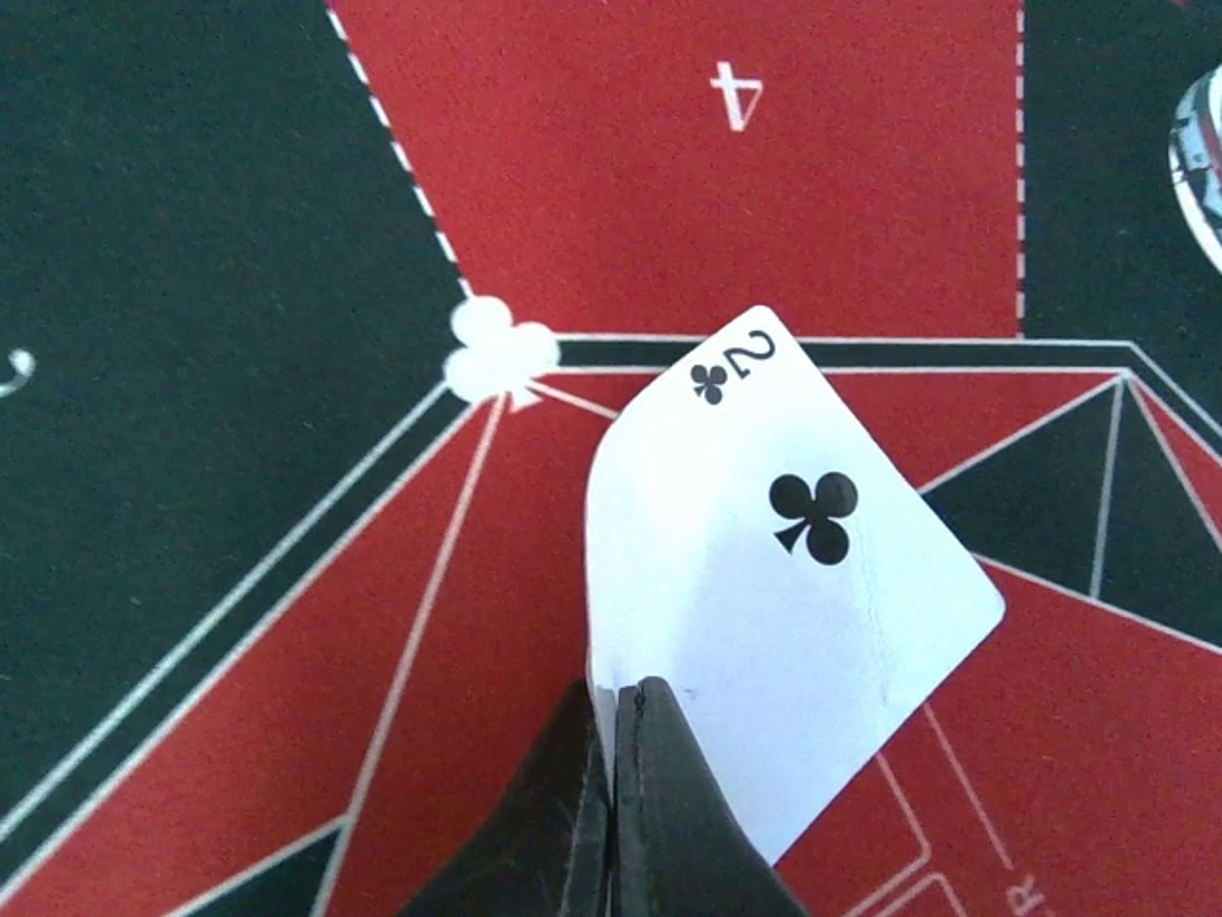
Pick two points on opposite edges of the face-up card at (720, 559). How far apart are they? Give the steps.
True size ≈ 5.9 cm
Endpoints: (600, 447), (898, 724)
Apparent size = √((898 − 600)² + (724 − 447)²) = 407 px
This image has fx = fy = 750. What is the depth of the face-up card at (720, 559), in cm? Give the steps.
Depth = focal length × true size ÷ apparent size = 750 × 5.9 ÷ 407 = 10.9 cm
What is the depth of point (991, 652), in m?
0.115
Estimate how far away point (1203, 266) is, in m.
0.143
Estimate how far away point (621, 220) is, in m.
0.115
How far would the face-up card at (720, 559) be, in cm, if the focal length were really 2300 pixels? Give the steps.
Depth = focal length × true size ÷ apparent size = 2300 × 5.9 ÷ 407 = 33.3 cm
